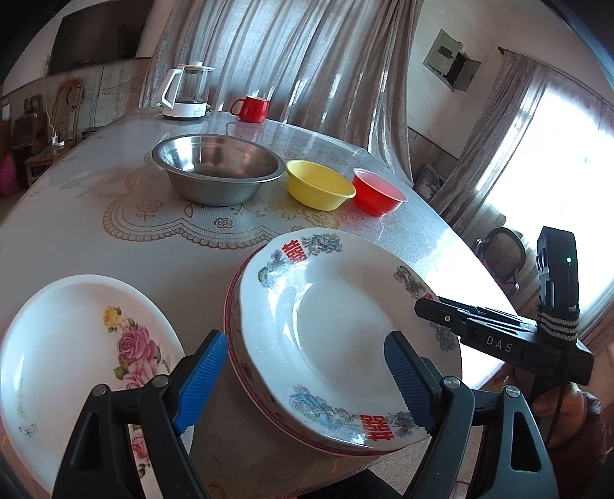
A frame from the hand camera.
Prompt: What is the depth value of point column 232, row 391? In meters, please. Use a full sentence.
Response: The depth of point column 232, row 391 is 0.135 meters.

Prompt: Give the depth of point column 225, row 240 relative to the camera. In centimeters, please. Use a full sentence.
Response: The camera sees point column 225, row 240 at a depth of 23.2 centimeters.

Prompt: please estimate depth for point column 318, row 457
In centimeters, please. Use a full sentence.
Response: The depth of point column 318, row 457 is 11.9 centimeters.

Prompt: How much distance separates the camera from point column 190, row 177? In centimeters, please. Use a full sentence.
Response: From where the picture was taken, point column 190, row 177 is about 20.2 centimeters away.

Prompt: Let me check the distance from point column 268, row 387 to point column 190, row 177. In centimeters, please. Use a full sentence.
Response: Between point column 268, row 387 and point column 190, row 177, the distance is 20.1 centimeters.

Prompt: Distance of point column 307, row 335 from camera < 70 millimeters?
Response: no

